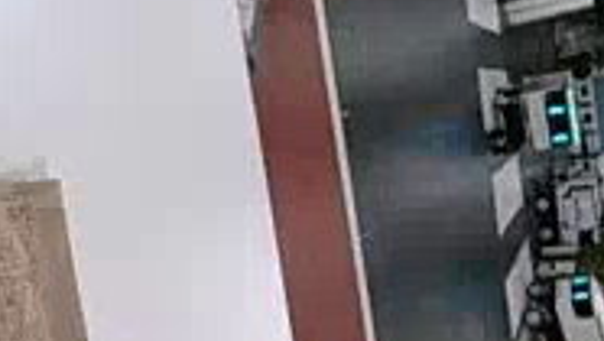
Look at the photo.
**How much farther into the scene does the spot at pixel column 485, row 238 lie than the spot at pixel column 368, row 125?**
Approx. 2.24 m.

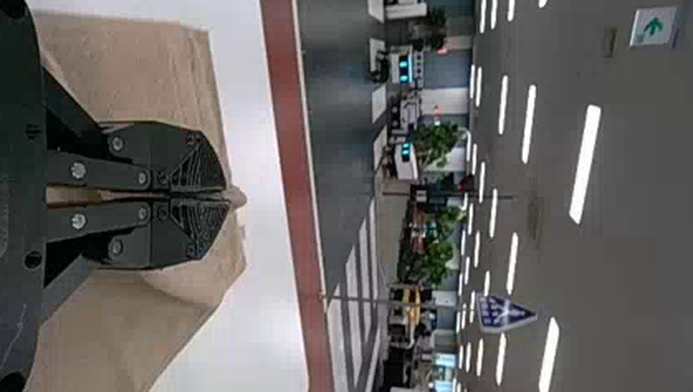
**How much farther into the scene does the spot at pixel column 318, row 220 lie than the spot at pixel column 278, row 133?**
Approx. 0.88 m.

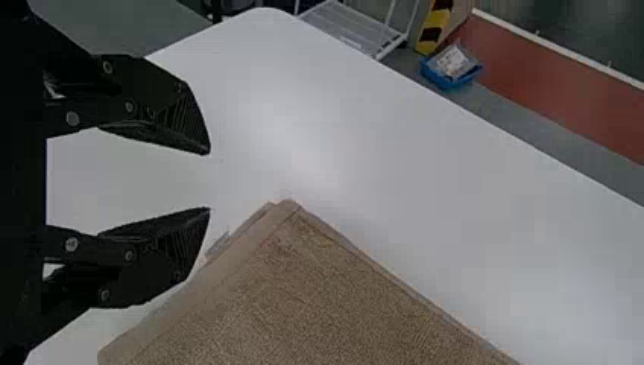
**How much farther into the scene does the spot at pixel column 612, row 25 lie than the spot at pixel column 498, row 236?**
Approx. 2.43 m.

